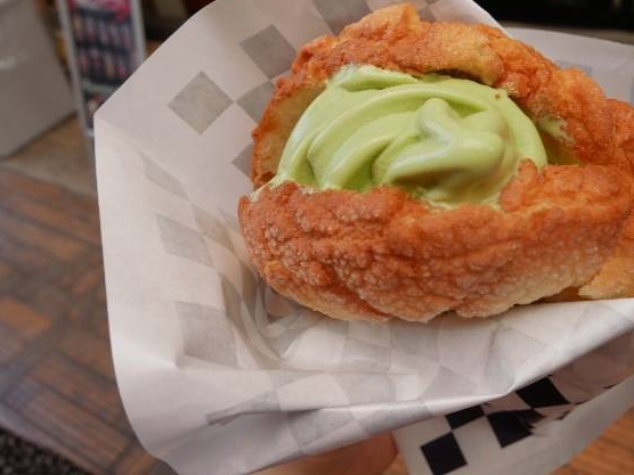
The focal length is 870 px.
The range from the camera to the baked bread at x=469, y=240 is 9 inches.
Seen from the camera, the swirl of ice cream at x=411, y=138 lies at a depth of 10 inches.
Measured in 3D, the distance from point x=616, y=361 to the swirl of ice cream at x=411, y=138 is 3 inches.
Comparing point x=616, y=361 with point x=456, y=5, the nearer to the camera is point x=616, y=361.
